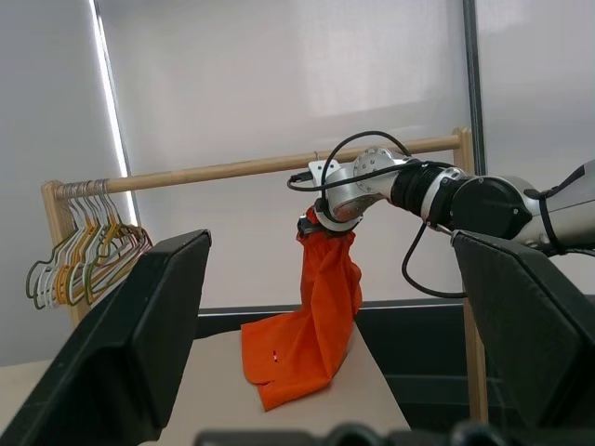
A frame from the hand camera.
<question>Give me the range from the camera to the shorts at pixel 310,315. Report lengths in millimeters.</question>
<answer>It's roughly 569 millimeters from the lens.</answer>
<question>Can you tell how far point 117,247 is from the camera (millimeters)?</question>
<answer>Depth: 737 millimeters.</answer>
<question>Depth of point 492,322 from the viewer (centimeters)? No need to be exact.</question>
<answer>9 centimeters or so.</answer>
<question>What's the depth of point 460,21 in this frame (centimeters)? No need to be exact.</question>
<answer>Maybe 103 centimeters.</answer>
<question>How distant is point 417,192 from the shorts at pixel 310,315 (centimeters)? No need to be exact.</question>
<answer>Around 28 centimeters.</answer>
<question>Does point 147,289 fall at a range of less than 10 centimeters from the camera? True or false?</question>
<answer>true</answer>
